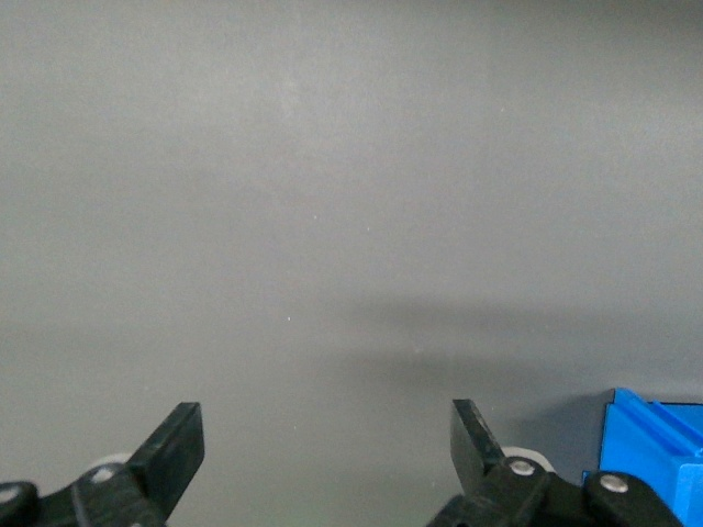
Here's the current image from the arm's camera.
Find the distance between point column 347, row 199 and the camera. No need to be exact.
about 487 mm

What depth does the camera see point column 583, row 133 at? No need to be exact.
about 469 mm

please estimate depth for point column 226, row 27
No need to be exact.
about 458 mm

